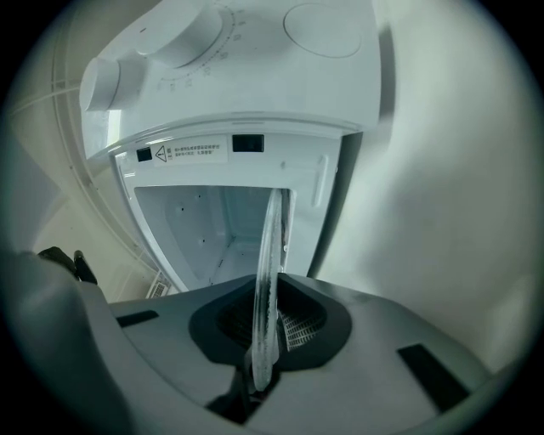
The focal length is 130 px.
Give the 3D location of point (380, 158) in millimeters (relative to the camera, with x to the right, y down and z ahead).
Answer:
(69, -36, 67)

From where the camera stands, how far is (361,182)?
8.9 cm

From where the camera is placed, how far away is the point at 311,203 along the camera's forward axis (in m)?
0.103

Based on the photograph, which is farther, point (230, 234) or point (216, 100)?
point (230, 234)

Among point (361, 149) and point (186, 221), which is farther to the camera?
point (186, 221)

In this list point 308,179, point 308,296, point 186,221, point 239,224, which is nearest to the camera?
point 308,296

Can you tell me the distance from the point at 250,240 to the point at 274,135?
408mm

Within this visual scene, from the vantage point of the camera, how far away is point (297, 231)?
11.8 centimetres

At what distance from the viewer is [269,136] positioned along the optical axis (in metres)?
0.079

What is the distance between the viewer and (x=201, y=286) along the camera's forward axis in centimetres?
24.9

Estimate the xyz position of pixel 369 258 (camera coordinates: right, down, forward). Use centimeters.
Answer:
(6.9, 3.3, 7.9)

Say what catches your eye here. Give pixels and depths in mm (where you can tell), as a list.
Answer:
- control panel (229, 59)
- plate (268, 272): 97 mm

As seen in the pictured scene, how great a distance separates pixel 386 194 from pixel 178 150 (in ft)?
0.495

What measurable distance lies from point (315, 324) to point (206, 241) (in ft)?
1.078

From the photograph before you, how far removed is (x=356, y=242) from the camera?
9.6 centimetres

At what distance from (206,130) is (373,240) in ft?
0.441

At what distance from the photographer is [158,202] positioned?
0.460ft

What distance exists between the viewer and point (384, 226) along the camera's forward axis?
0.067 metres
